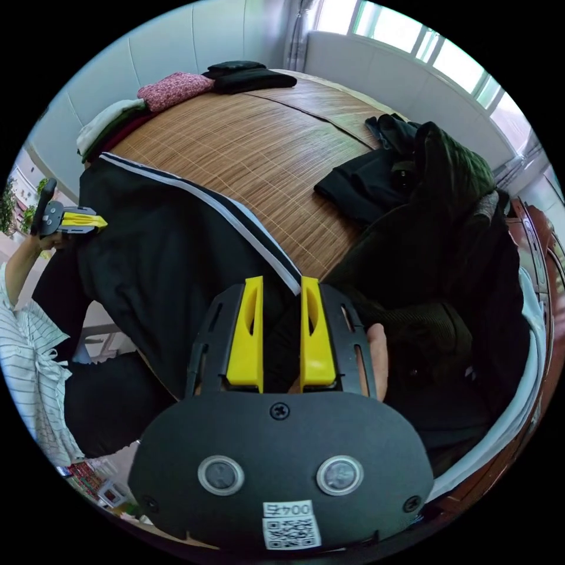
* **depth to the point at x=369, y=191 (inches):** 11.9
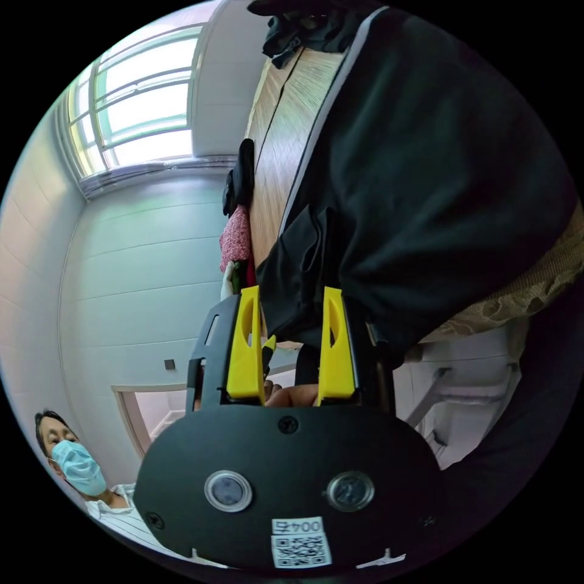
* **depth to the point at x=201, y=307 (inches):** 75.8
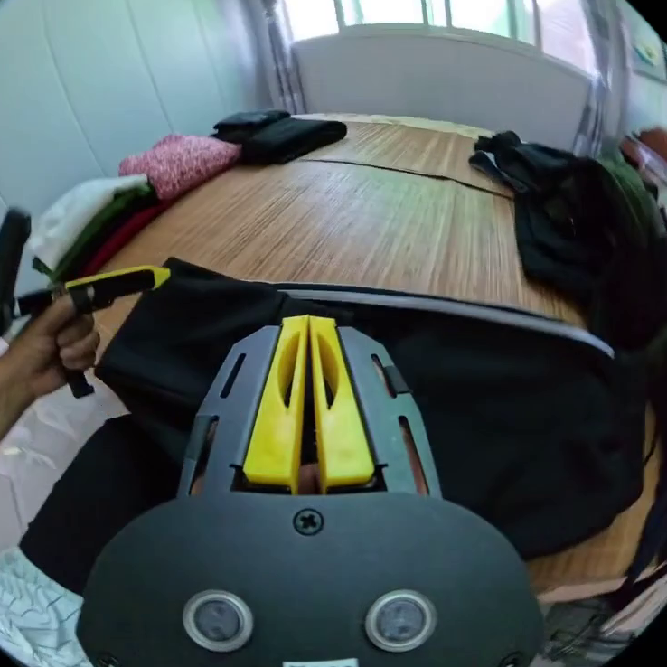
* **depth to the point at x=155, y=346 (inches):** 14.0
